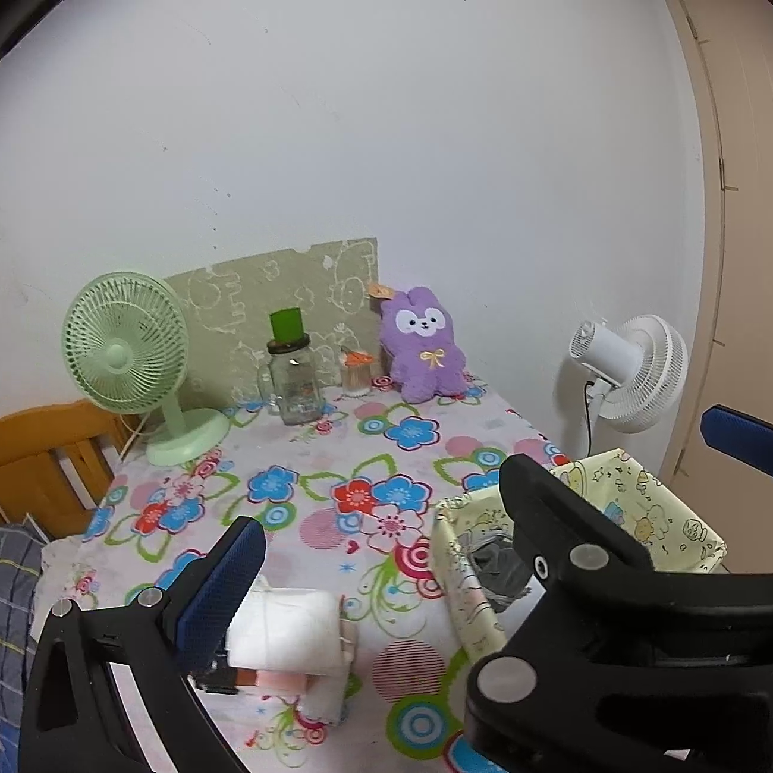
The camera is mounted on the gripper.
With depth measured from the camera, does `depth(the green desk fan) > depth(the purple plush toy)` hold? -> no
Moving sideways at a steady speed, the green desk fan would exit the picture slowest by heading which way, left or right? -> right
From the camera's view, is the claim 'the green desk fan is not right of the purple plush toy' mistaken? -> no
Is the sign of range_to(the purple plush toy) minus range_to(the green desk fan) positive or negative? -> positive
